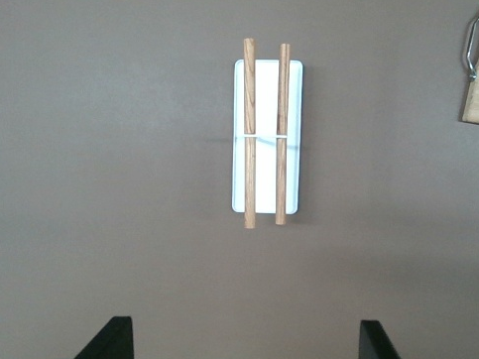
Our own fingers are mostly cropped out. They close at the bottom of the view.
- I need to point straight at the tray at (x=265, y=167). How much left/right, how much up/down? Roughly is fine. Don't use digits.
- Right: zero centimetres and up: seven centimetres.
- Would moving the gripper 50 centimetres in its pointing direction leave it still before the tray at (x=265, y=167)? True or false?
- False.
